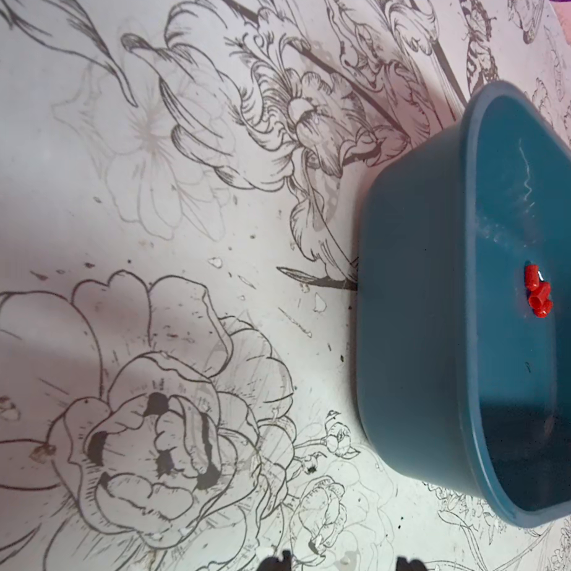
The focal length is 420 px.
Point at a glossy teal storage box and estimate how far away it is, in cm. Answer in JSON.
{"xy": [503, 405], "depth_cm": 26.4}
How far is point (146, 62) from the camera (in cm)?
13.5
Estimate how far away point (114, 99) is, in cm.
12.7
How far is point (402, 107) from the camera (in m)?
0.230
